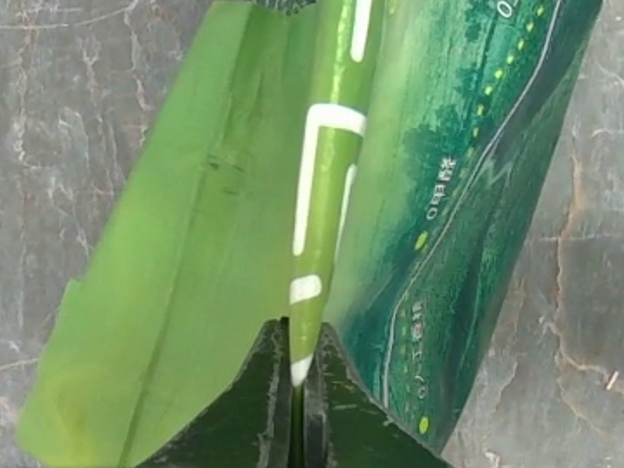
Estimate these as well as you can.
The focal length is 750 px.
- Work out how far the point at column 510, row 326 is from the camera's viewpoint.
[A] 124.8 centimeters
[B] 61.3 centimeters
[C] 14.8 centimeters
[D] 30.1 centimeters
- D
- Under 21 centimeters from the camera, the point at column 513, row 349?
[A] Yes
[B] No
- B
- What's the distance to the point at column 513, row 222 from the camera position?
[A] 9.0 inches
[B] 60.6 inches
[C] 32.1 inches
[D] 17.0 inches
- A
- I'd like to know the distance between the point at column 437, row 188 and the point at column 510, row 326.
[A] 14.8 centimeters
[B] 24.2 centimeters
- A
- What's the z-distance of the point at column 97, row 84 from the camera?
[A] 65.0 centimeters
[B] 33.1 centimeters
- B
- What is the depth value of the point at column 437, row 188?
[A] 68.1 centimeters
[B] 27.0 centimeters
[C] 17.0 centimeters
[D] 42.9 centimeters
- C
